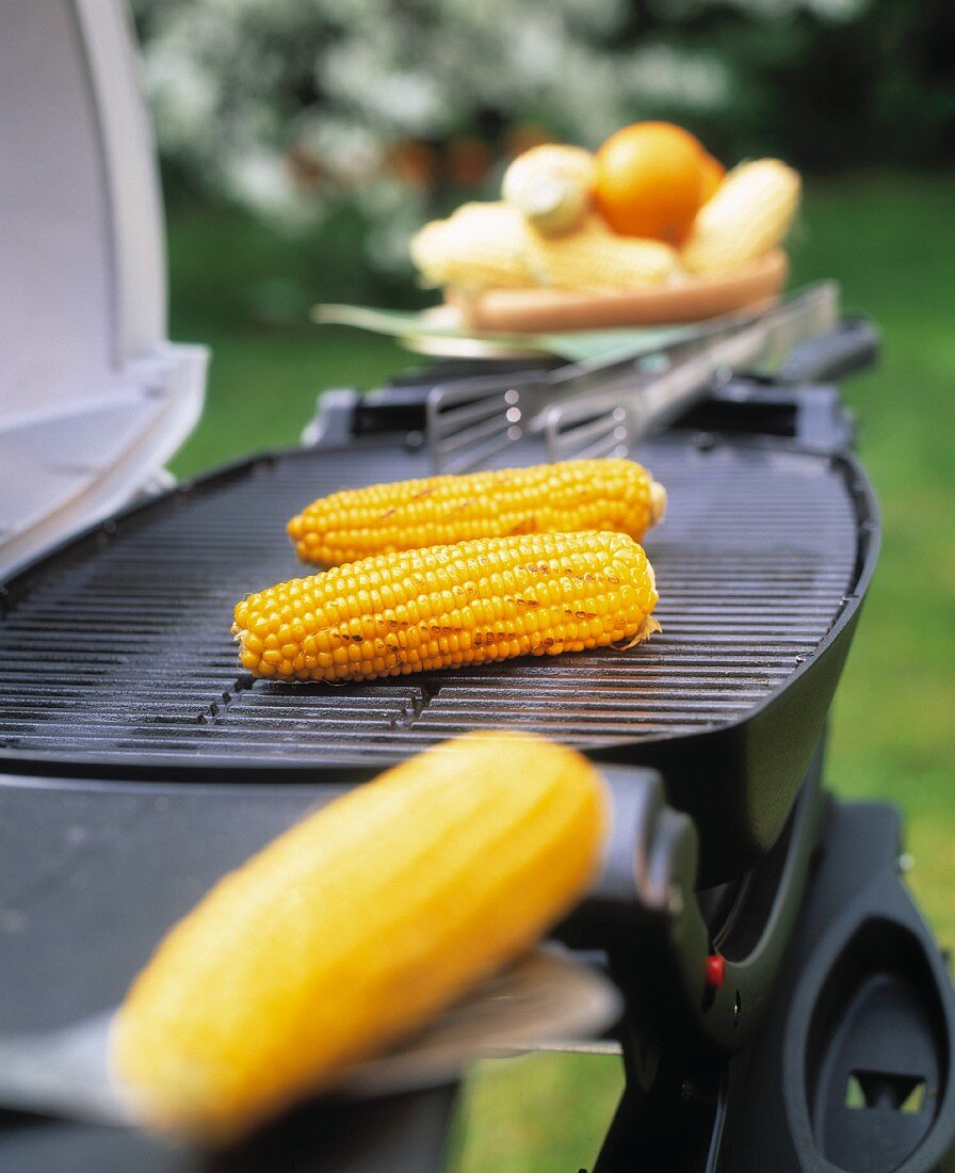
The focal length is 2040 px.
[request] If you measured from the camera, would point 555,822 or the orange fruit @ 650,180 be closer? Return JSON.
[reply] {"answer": "point 555,822"}
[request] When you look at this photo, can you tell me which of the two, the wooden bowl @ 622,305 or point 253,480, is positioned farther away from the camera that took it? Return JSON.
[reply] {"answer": "wooden bowl @ 622,305"}
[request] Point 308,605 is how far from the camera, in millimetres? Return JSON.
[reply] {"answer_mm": 1016}
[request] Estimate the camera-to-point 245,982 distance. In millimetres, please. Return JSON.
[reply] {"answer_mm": 815}
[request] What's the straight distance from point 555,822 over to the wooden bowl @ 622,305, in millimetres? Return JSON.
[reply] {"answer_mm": 782}
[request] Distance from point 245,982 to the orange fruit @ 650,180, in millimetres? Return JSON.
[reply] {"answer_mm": 960}
